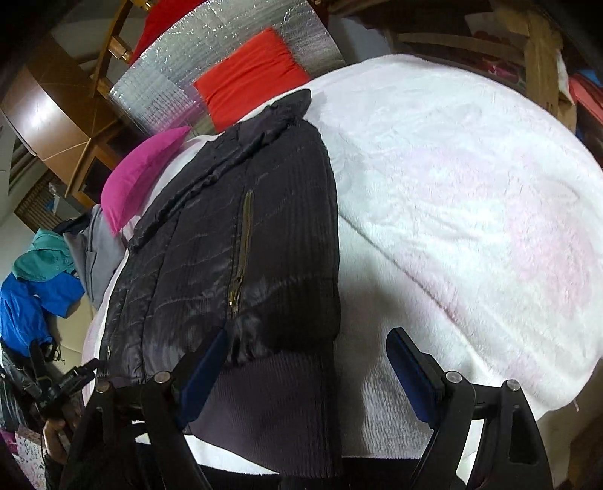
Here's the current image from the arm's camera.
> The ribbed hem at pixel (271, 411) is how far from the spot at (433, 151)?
approximately 24.4 cm
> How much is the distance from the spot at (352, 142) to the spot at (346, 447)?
approximately 28.7 cm
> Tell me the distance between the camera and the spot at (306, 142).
approximately 23.7 cm
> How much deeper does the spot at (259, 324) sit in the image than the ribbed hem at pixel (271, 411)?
approximately 3.2 cm
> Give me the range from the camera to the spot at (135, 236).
approximately 42.2 cm
